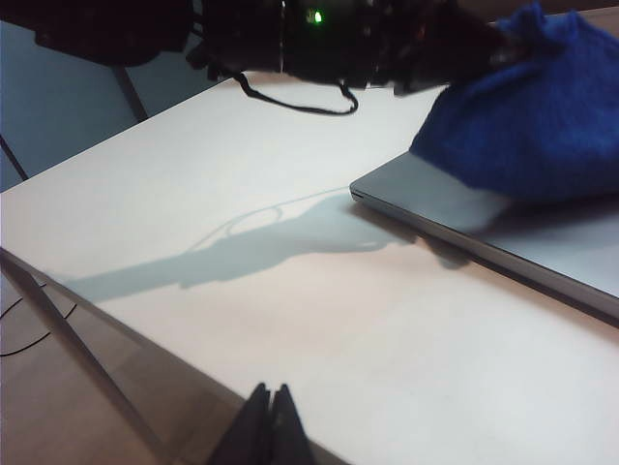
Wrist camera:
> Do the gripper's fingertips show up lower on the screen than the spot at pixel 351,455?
no
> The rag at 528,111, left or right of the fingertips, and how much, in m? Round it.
right by 0.14 m
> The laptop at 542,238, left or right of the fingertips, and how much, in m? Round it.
right by 0.16 m
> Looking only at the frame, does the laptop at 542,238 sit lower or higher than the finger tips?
higher
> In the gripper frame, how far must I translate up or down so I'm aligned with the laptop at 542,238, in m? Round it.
down by 0.08 m
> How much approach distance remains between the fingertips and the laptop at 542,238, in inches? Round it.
7 in
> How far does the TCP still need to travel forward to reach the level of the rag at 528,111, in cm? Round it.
21 cm
